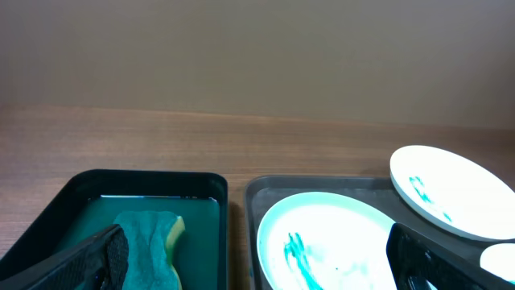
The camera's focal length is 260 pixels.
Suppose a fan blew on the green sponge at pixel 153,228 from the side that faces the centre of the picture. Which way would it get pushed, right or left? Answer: Left.
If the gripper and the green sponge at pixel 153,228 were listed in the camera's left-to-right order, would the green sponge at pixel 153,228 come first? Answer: Yes.
